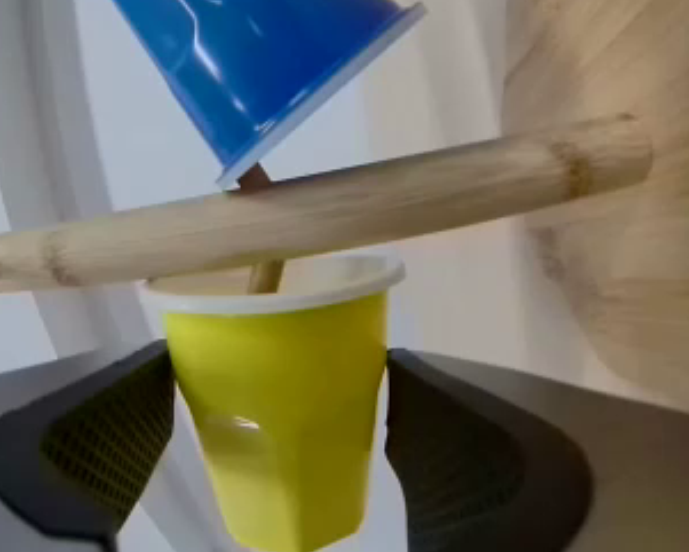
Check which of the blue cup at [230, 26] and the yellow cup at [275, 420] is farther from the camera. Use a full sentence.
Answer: Of the blue cup at [230, 26] and the yellow cup at [275, 420], the more distant from the viewpoint is the yellow cup.
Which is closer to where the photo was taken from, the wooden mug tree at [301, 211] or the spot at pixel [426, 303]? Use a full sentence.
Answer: Between the wooden mug tree at [301, 211] and the spot at pixel [426, 303], the one more in the foreground is the wooden mug tree at [301, 211].
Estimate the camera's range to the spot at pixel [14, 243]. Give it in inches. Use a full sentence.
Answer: Along the camera's viewing axis, the spot at pixel [14, 243] is 3.1 inches out.
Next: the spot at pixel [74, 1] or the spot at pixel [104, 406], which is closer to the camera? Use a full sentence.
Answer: Of the two, the spot at pixel [74, 1] and the spot at pixel [104, 406], the one nearest the camera is the spot at pixel [104, 406].
